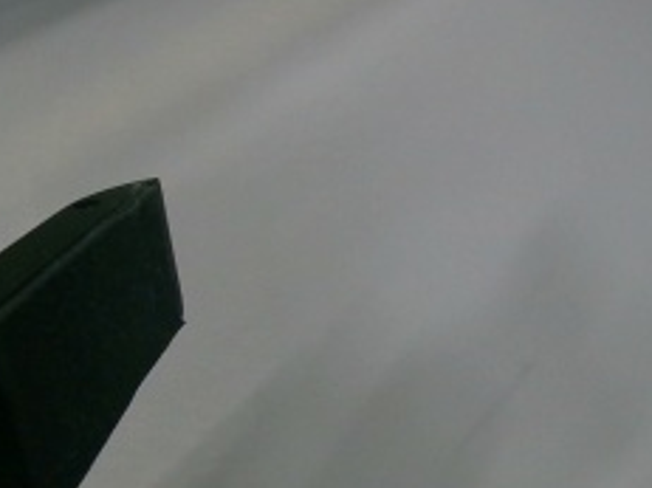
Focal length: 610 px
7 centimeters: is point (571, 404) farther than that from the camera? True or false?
True
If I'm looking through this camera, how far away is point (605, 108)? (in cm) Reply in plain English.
Roughly 17.4 centimeters.
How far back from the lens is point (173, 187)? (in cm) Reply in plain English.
That's 16.3 centimeters.
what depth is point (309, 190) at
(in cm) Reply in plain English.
16.1 centimeters.
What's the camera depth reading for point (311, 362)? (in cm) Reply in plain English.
13.7 centimeters or so.
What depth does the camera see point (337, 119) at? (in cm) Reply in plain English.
17.4 centimeters from the camera.
